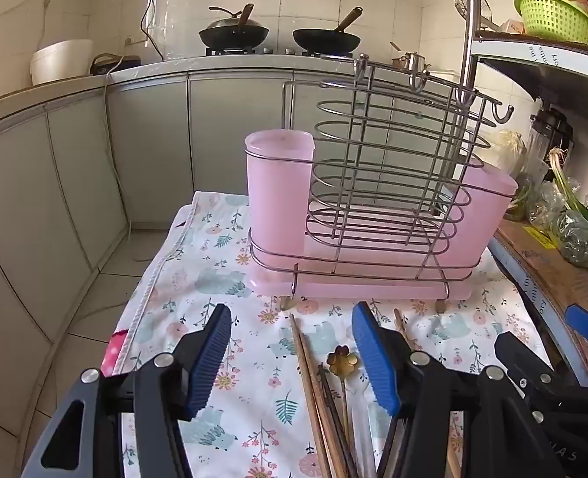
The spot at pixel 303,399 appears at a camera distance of twenty centimetres.
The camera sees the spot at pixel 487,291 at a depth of twenty-nine centimetres.
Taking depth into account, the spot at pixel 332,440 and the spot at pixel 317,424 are two centimetres apart.
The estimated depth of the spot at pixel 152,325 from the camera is twenty-three centimetres.
